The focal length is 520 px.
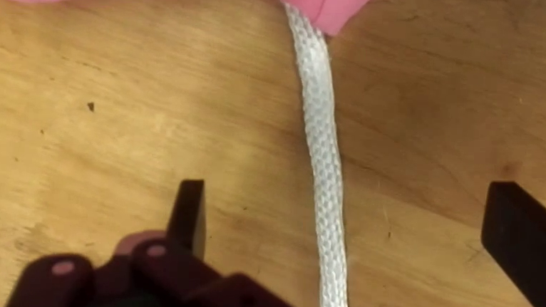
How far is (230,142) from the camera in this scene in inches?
9.77

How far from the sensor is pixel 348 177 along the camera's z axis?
253 millimetres

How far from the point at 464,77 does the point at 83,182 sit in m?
0.187

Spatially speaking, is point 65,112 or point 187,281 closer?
point 187,281

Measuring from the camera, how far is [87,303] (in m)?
0.105

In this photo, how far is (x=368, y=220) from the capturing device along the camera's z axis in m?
0.260

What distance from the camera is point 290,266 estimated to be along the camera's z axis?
268 millimetres

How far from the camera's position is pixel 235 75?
239 mm

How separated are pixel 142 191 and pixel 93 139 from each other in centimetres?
3.5

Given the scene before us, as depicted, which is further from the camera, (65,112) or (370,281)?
(370,281)

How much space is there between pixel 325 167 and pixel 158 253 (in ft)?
0.462

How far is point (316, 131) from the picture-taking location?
0.790 feet

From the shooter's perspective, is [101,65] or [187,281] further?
[101,65]

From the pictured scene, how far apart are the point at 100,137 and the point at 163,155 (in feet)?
0.103

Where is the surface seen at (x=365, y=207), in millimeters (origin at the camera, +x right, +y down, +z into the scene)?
(44, 26, 258)

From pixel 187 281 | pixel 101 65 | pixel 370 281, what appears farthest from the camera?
pixel 370 281

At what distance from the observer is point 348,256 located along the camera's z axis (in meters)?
0.266

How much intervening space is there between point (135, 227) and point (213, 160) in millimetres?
54

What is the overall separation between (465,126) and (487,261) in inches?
2.81

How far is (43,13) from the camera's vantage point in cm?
23.0

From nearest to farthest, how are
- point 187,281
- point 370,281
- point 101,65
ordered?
point 187,281, point 101,65, point 370,281

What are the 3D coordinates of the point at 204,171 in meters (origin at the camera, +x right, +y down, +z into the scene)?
(-0.034, 0.009, 0.253)

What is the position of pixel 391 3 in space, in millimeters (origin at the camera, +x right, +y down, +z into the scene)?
(52, -66, 229)
